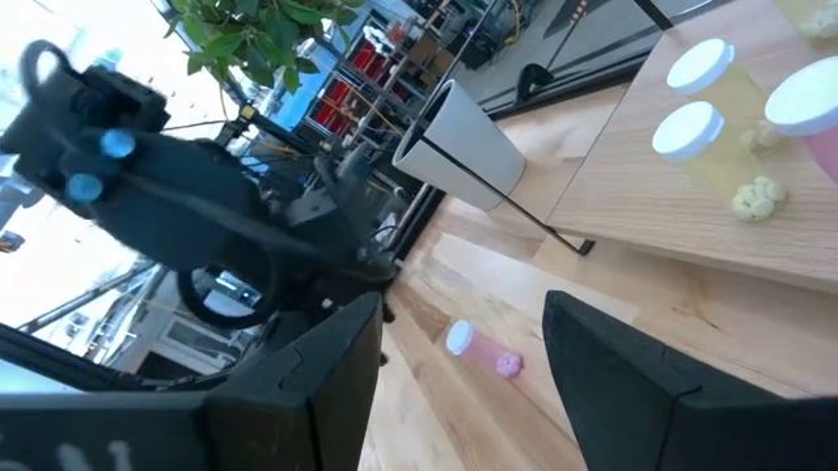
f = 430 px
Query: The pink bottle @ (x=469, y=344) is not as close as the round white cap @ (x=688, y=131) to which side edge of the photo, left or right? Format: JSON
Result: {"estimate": "right"}
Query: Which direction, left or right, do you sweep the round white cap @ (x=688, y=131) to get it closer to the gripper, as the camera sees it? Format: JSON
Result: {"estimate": "left"}
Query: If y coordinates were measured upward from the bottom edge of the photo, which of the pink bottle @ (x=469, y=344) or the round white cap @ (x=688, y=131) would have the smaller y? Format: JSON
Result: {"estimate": "the pink bottle"}
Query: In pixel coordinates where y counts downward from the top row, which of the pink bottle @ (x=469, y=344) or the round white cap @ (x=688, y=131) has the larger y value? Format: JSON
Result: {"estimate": "the pink bottle"}
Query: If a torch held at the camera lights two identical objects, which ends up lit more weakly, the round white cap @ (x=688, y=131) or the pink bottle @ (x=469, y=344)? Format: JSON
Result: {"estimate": "the pink bottle"}
